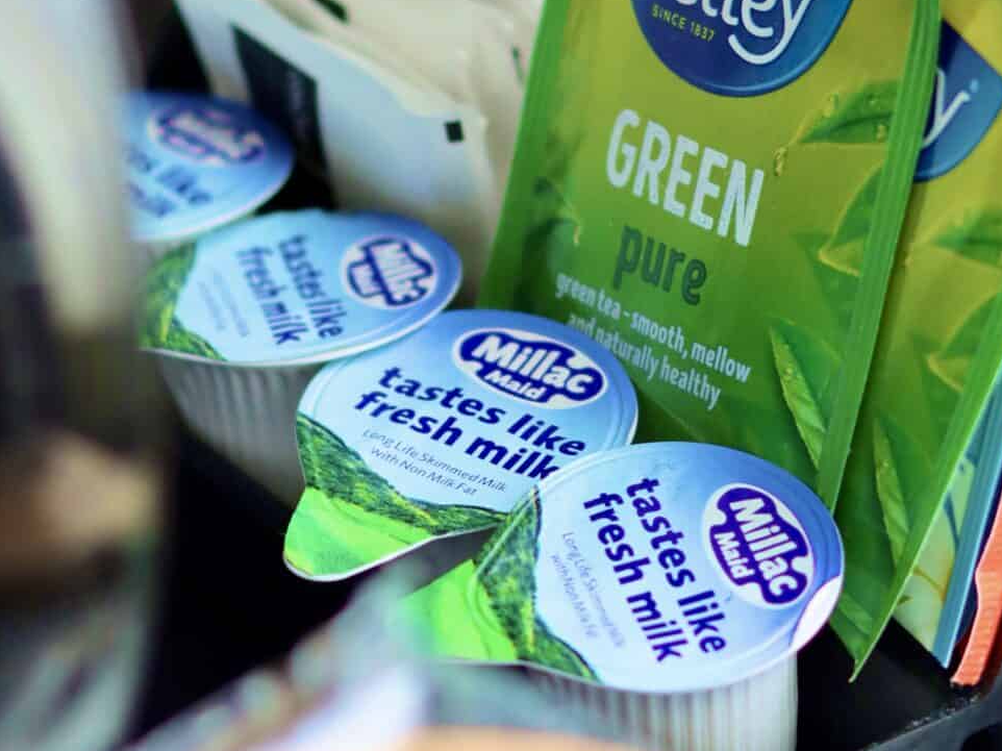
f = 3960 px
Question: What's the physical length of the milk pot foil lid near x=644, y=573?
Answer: 0.051 m.

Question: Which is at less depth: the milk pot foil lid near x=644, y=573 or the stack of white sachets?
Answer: The milk pot foil lid.

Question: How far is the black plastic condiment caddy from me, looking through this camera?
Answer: 0.481 m.

